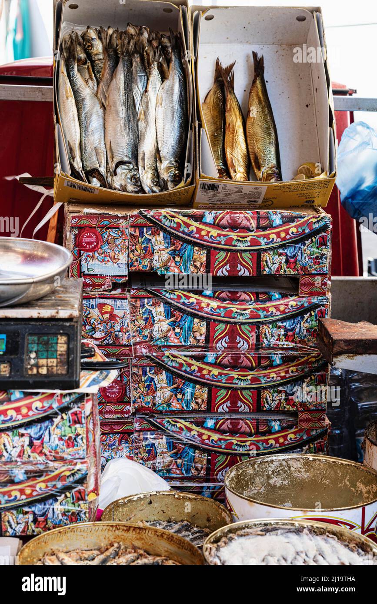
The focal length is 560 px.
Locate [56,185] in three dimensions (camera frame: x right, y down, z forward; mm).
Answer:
(-502, -443, 2145)

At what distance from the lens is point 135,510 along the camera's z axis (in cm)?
167

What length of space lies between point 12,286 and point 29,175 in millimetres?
2780

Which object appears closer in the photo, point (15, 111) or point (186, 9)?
point (186, 9)

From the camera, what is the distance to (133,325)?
81.8 inches

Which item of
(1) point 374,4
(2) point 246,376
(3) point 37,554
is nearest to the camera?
(3) point 37,554

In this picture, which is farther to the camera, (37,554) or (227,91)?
(227,91)

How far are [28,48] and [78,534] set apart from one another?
634 centimetres

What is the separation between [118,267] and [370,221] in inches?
48.9

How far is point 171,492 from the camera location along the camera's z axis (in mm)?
1687

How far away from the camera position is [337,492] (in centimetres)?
177

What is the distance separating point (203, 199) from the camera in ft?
7.56

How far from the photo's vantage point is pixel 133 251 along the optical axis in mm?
2043

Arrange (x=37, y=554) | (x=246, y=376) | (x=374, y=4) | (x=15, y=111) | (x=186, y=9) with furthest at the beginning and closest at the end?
(x=374, y=4), (x=15, y=111), (x=186, y=9), (x=246, y=376), (x=37, y=554)

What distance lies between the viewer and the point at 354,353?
193 centimetres

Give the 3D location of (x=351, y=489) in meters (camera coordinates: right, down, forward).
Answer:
(0.50, 0.58, 1.74)

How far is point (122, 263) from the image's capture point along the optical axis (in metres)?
2.04

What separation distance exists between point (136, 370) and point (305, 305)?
676mm

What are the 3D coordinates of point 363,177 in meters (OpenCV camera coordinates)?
(0.79, -0.56, 2.53)

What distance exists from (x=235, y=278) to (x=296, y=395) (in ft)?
2.11

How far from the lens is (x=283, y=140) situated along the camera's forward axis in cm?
267

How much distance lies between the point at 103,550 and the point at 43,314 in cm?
60
